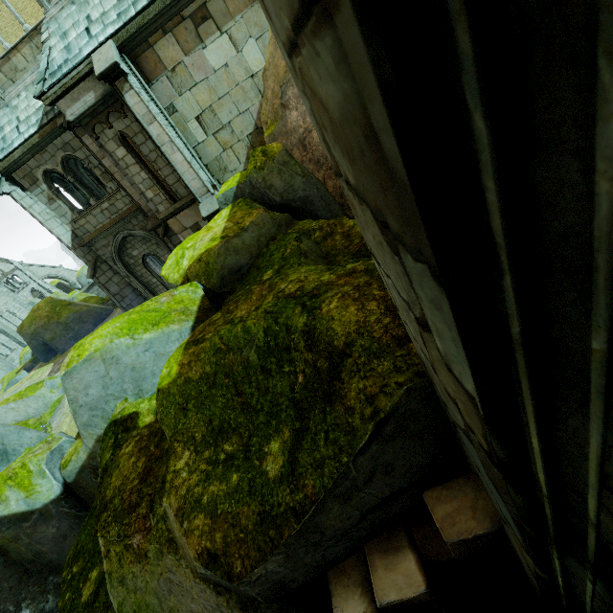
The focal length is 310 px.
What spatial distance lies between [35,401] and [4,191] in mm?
10649

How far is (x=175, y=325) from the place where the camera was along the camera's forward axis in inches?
160

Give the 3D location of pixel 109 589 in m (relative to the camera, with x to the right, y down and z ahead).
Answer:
(-1.67, 2.40, 2.60)

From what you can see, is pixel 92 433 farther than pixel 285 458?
Yes

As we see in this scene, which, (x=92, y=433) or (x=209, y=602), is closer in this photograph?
(x=209, y=602)

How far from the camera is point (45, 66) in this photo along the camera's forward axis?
8.54 meters

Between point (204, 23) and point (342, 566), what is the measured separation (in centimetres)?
1184

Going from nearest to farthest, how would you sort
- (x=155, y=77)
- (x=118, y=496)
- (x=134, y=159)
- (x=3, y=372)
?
(x=118, y=496)
(x=155, y=77)
(x=134, y=159)
(x=3, y=372)

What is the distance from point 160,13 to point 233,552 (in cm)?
1154

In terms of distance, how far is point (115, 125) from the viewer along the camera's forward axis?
9.48 meters

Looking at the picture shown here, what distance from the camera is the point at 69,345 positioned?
22.6 m

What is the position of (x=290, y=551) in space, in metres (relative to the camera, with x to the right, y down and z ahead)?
(-0.10, 1.59, 1.99)

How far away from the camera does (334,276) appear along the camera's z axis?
308cm

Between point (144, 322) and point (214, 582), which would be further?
point (144, 322)

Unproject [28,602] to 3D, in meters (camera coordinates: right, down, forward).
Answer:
(-3.59, 3.82, 3.95)

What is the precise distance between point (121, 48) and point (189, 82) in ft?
5.82

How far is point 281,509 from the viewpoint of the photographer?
202cm

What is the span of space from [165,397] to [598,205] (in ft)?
11.1

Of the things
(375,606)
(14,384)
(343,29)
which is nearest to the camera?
(343,29)

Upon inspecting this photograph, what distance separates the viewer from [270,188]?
6746 millimetres

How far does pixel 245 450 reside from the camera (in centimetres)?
249

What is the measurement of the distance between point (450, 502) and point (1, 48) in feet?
68.2

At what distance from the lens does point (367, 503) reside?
201 cm
